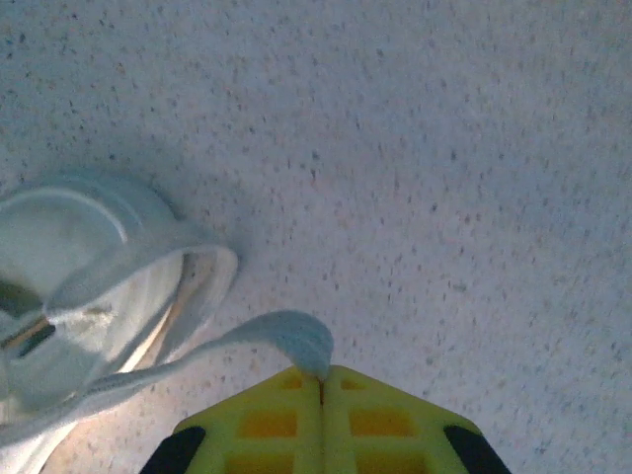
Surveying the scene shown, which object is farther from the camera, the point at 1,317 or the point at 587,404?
the point at 587,404

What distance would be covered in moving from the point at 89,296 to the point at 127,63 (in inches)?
5.17

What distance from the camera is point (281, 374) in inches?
3.32

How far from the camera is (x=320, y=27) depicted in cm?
21.7

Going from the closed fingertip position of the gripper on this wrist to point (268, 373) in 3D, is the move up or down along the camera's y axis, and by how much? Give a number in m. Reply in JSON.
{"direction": "down", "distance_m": 0.037}

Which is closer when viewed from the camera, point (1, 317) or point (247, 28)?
point (1, 317)

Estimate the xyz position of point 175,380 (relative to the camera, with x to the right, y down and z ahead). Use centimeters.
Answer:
(-7.6, 7.4, 20.5)

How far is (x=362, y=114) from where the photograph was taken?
21.6 centimetres

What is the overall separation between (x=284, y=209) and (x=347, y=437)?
161 millimetres

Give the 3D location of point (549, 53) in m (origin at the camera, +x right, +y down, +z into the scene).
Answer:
(0.136, -0.110, 0.224)

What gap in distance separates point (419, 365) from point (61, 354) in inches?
6.76

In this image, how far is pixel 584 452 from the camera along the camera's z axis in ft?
0.713

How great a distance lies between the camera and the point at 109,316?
6.29 inches

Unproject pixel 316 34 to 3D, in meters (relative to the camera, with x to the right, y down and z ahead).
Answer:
(-0.001, -0.117, 0.216)

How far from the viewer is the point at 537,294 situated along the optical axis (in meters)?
0.219

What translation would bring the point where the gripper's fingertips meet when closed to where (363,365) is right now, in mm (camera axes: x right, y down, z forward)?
(24, 34, 119)

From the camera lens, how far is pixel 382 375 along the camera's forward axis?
21.2 cm

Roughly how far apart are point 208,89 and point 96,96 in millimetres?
61

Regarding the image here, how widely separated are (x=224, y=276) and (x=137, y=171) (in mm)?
74

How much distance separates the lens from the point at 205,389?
0.206 m

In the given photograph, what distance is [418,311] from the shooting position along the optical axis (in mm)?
214

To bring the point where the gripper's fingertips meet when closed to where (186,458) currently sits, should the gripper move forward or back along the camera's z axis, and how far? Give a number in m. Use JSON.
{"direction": "back", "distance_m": 0.037}

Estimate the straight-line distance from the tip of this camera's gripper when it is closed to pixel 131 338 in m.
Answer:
0.117

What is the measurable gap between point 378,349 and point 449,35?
7.22 inches

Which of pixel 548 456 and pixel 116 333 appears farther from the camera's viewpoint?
pixel 548 456
